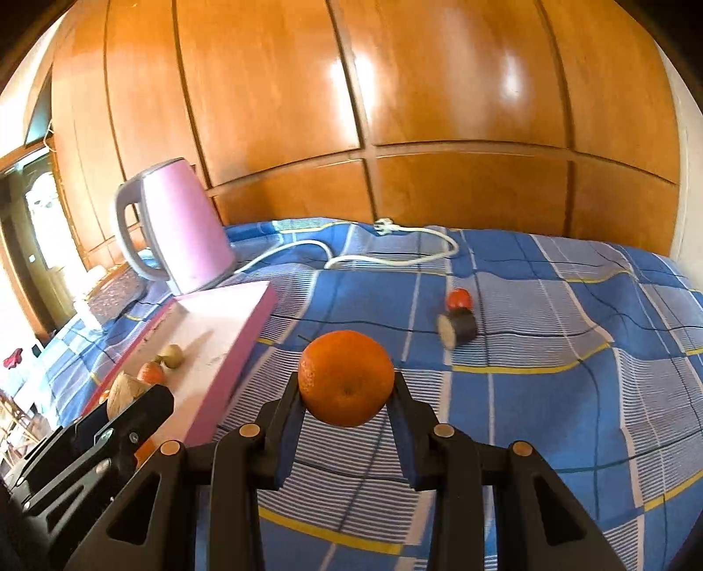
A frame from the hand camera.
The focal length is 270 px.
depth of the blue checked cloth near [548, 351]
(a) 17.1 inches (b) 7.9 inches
b
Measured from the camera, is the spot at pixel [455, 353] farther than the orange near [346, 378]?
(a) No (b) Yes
b
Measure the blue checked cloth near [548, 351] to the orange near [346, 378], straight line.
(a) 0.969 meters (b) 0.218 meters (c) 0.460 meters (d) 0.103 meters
b
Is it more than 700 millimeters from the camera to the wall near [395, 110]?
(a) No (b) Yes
a
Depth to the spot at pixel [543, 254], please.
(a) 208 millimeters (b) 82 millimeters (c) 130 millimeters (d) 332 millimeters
d
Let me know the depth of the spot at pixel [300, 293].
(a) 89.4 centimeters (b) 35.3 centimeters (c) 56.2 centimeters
b
